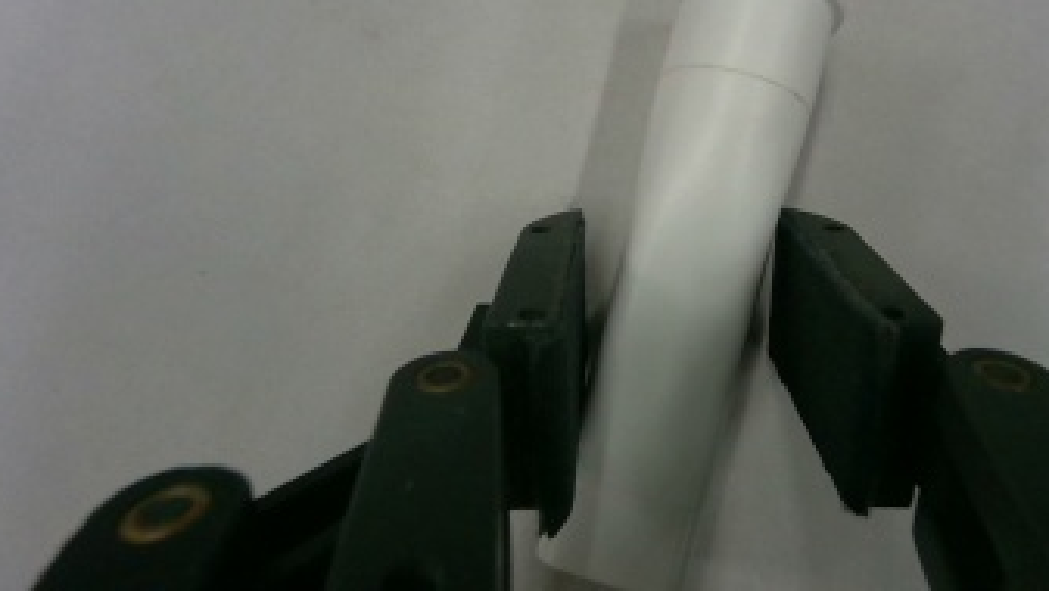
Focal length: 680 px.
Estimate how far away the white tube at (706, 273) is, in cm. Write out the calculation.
Real span ≈ 1.8 cm
Endpoints: (627, 254), (754, 286)
Span in the image = √((754 - 627)² + (286 - 254)²) = 131 px
Distance = focal length · real span / span in the image = 680 · 1.8 / 131 = 9.3 cm
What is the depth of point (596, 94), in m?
0.119
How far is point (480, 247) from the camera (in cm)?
11.3
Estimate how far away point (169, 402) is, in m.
0.106
